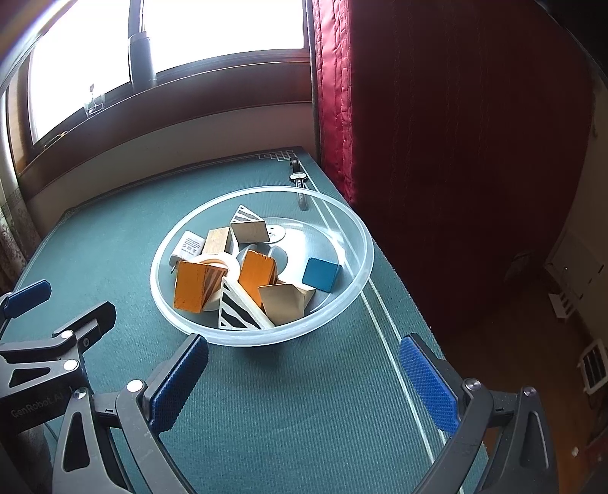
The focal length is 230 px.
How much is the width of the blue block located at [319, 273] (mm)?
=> 31mm
